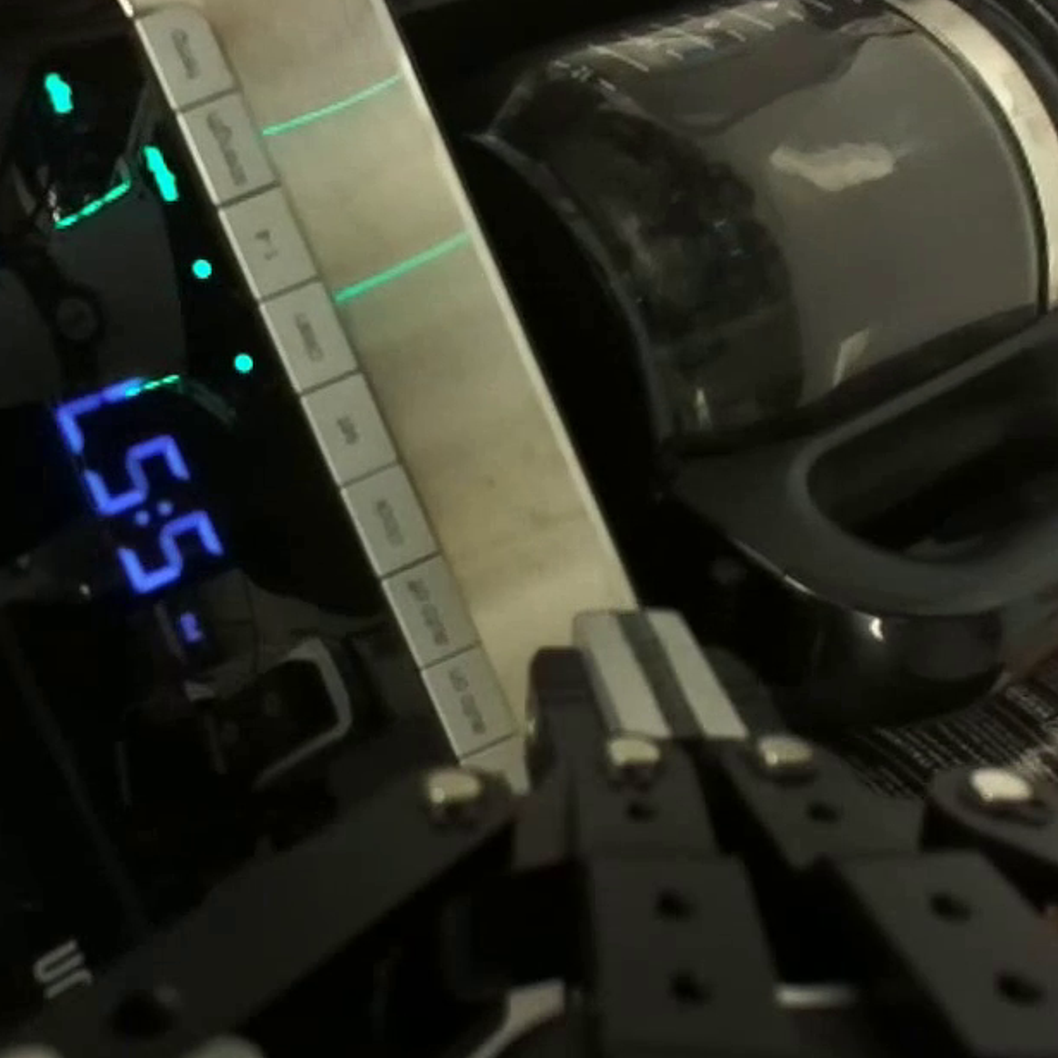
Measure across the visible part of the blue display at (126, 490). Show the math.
Actual span ≈ 1.6 cm
Edge pixels: (90, 503), (189, 468)
Apparent span = √((189 − 90)² + (503 − 468)²) = 105 px
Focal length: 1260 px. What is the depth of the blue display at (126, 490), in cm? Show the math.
Distance = focal length × actual span ÷ apparent span = 1260 × 1.6 ÷ 105 = 19.2 cm
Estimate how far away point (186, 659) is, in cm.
19.4
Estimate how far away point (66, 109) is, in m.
0.194
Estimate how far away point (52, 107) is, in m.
0.193
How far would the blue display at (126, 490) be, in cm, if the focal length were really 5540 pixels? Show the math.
Distance = focal length × actual span ÷ apparent span = 5540 × 1.6 ÷ 105 = 84.4 cm
